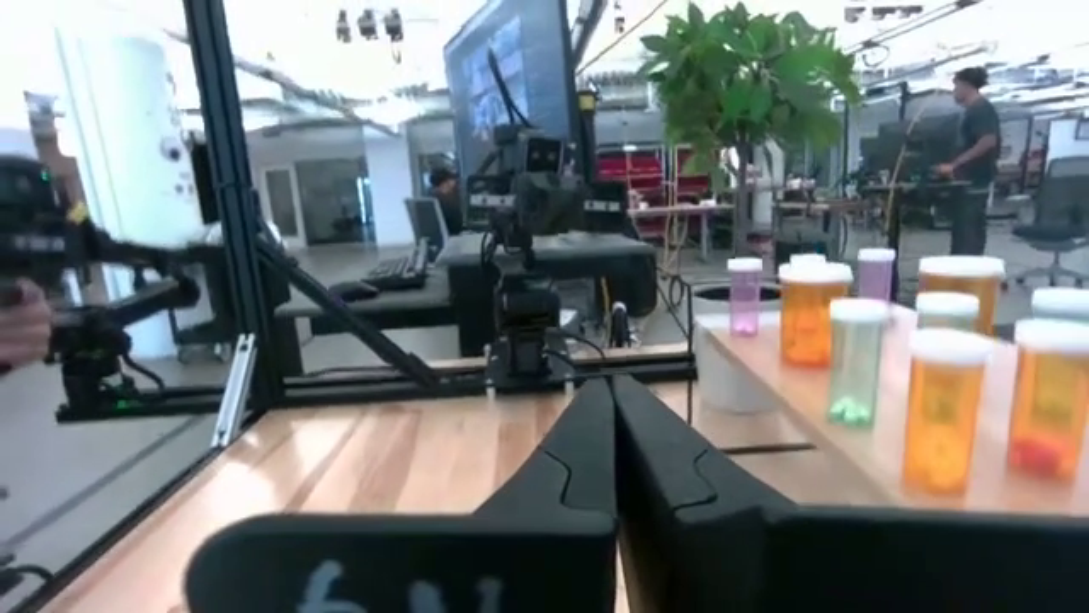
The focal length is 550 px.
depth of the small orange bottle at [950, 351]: 23.1 centimetres.
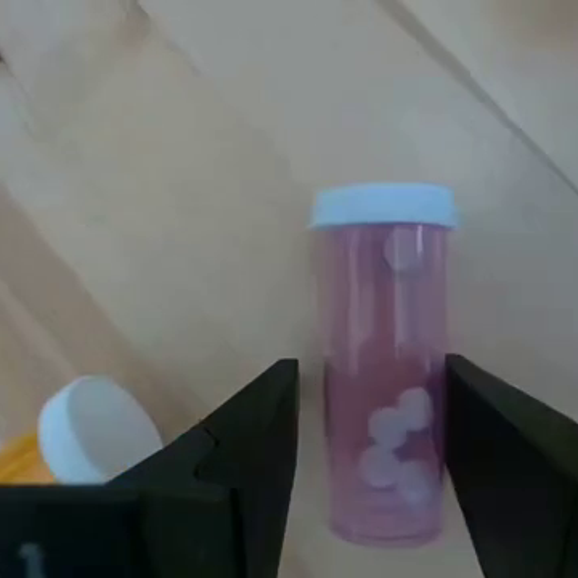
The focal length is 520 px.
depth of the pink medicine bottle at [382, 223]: 9.0 centimetres.
